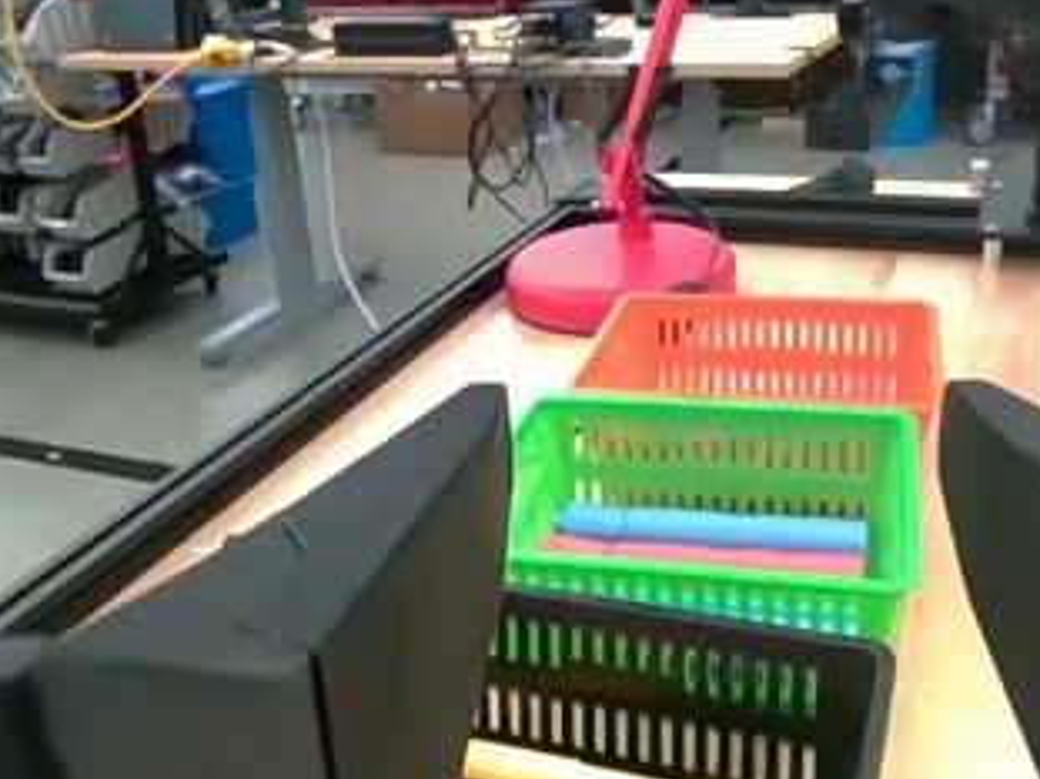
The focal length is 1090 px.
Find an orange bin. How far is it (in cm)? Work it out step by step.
Position in the image: (720, 346)
Edges: (602, 328), (941, 368)
Span in the image = √((941 - 602)² + (368 - 328)²) = 341 px
Real span ≈ 15.4 cm
Depth = focal length · real span / span in the image = 1090 · 15.4 / 341 = 49.2 cm
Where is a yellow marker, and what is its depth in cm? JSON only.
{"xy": [513, 770], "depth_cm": 30.3}
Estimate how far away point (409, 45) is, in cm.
225.7
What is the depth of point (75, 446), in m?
2.39
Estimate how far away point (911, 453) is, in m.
0.38
